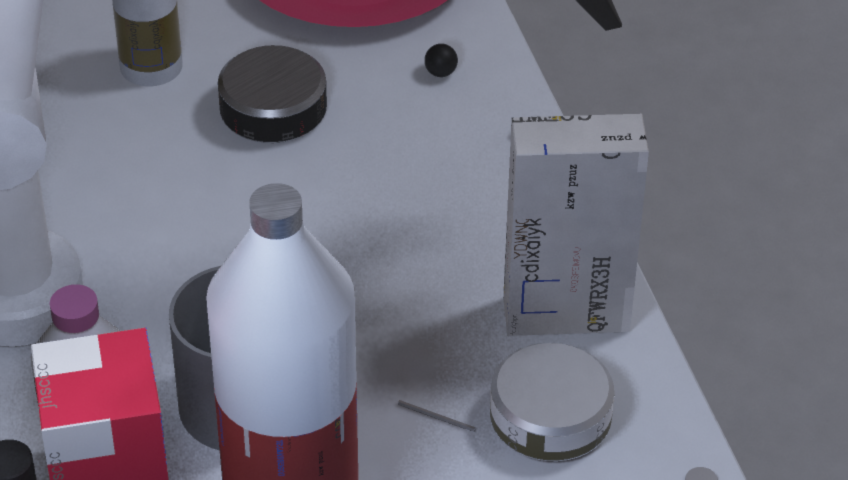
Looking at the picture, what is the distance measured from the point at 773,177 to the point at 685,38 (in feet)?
0.989

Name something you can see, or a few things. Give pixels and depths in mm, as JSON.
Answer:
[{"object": "ball", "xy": [441, 60], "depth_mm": 1845}]

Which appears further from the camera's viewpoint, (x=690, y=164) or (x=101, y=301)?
(x=690, y=164)

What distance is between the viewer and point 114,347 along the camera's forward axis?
1.390 meters

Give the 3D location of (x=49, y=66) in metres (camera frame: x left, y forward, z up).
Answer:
(0.303, 1.871, 0.140)

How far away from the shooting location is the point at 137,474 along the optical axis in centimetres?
139.0

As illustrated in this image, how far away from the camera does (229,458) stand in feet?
4.725

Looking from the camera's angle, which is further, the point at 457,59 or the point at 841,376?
the point at 841,376

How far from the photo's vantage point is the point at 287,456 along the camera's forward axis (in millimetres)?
1411

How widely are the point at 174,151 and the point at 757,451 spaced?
117.4 centimetres

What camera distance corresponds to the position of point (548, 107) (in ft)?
6.038

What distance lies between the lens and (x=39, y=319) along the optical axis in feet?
5.378

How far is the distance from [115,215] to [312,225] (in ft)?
0.492

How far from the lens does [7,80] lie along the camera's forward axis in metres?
1.505

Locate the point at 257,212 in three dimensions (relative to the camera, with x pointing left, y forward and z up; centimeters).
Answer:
(9.4, 131.1, 1.6)

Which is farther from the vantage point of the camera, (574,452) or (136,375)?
(574,452)

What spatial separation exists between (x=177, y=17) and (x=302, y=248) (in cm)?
54.7

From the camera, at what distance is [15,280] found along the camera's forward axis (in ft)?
5.356
